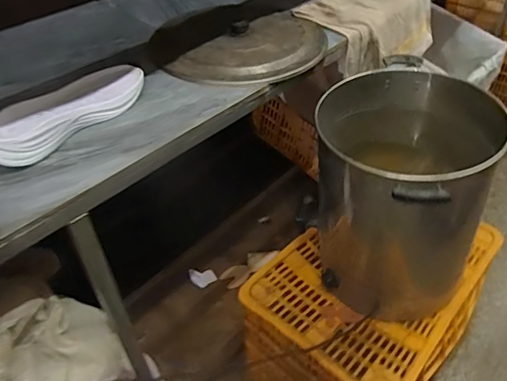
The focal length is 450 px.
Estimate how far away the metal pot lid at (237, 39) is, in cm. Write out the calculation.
Endpoints: (147, 44), (327, 44)
Real span: about 40.7 cm
Span in pixels = 327 - 147 = 180 px
Distance = focal length * real span / span in pixels = 450 * 40.7 / 180 = 101.8 cm
